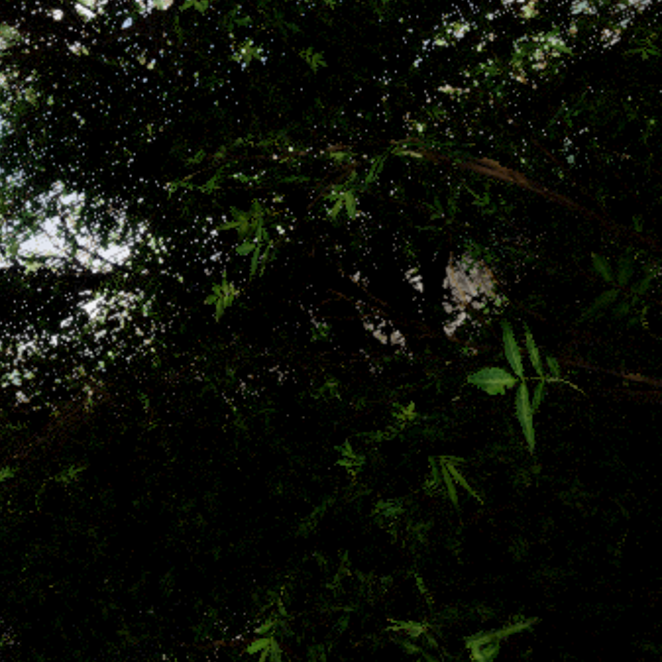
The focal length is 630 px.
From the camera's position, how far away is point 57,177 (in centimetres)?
350

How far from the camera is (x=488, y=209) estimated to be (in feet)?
4.55

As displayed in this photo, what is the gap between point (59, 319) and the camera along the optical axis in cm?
622

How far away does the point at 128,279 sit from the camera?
5779 mm

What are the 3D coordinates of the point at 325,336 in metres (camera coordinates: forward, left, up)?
(3.27, 0.04, -0.01)

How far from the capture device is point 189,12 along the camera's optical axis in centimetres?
279

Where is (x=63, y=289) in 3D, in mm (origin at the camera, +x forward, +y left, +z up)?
(6105, 2687, 439)

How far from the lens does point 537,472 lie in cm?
132

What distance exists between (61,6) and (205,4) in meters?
0.72

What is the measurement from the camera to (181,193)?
3786 mm

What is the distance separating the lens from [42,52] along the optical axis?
261cm

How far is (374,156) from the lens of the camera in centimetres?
129

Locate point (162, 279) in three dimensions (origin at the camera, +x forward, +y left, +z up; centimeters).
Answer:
(518, 143, 45)
